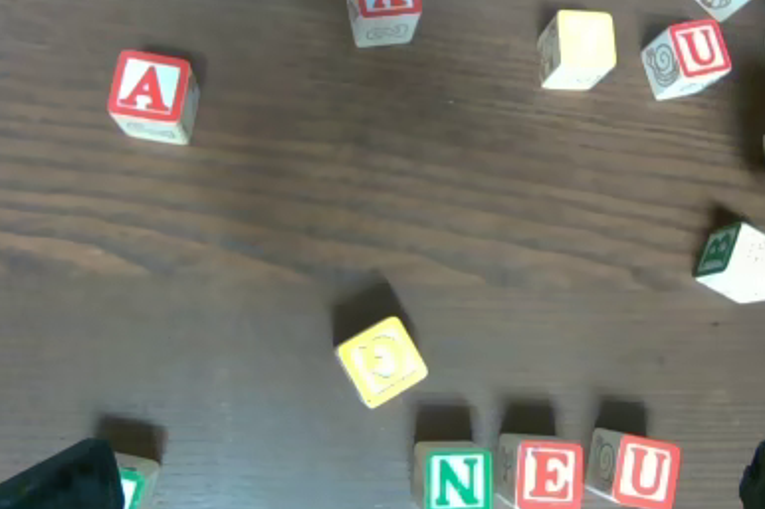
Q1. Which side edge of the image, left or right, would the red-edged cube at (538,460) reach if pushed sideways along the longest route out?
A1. Left

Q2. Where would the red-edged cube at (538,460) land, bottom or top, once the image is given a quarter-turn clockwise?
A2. Bottom

